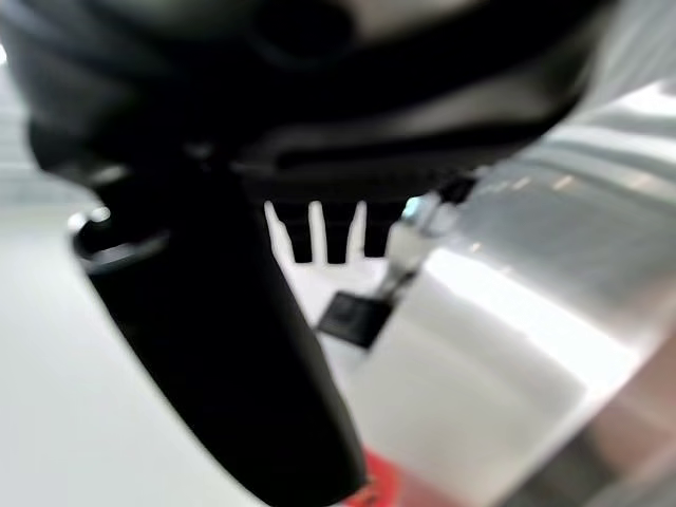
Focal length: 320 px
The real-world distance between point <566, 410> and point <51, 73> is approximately 12.6 inches.
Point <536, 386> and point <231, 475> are 11.5 inches apart.
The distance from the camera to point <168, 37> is 1.7 inches.
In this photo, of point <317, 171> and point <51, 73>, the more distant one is point <317, 171>.
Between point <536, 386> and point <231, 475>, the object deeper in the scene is point <536, 386>.
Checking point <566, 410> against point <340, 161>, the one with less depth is point <340, 161>.
